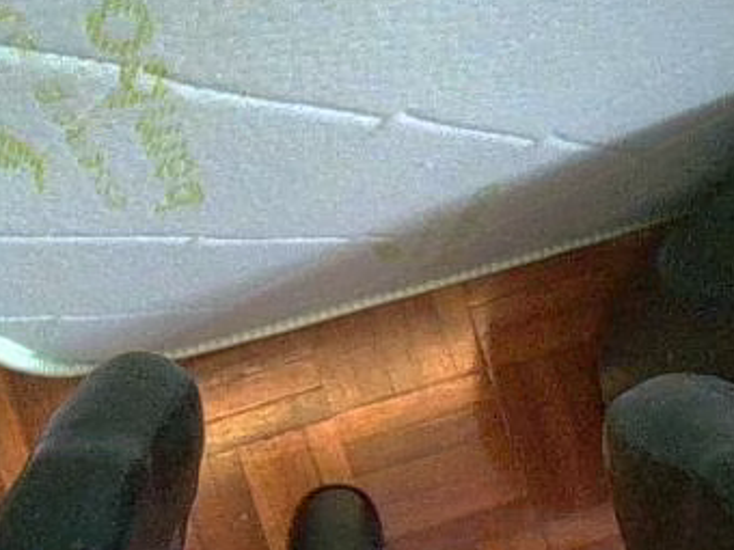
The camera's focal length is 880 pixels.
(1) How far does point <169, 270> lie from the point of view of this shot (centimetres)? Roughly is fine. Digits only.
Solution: 36
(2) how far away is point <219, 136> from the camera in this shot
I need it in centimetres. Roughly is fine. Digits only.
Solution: 25
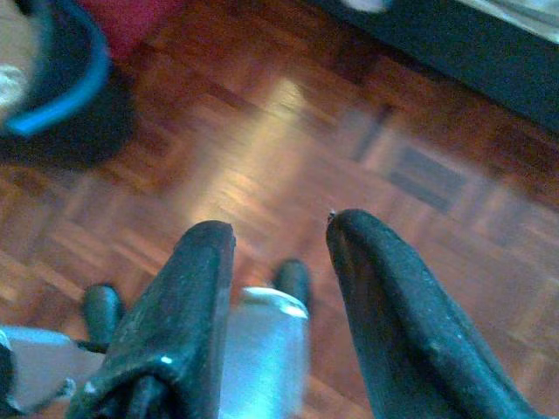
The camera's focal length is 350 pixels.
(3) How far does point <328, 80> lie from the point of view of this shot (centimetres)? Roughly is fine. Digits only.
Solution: 64
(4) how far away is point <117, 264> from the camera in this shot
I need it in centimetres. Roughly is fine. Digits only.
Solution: 70
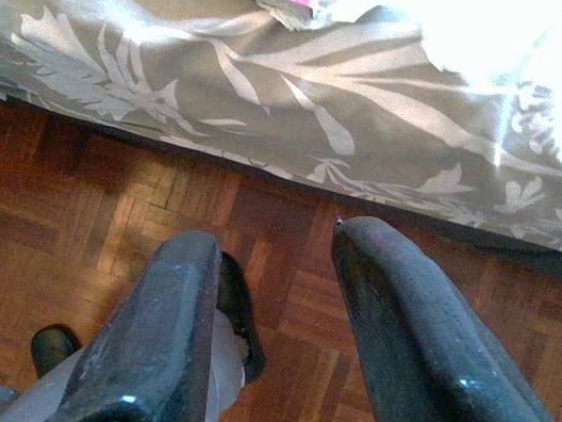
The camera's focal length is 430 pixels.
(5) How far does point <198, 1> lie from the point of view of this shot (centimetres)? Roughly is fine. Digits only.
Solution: 24
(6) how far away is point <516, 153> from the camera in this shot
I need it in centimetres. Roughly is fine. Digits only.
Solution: 27
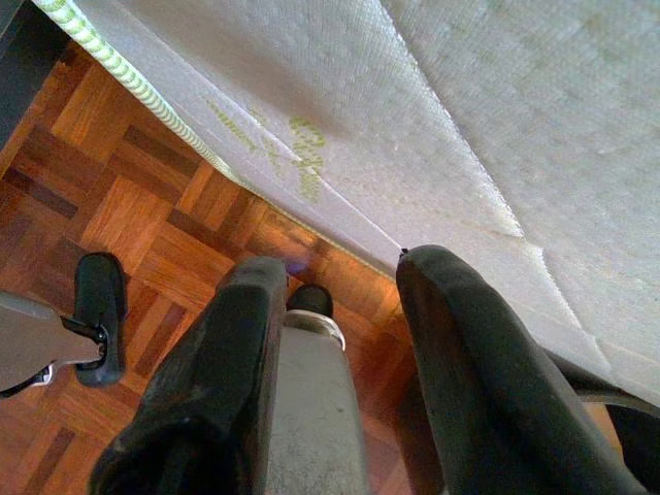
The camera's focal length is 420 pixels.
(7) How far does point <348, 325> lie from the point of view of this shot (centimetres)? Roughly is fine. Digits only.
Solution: 66
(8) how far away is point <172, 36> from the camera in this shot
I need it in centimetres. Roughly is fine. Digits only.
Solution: 16
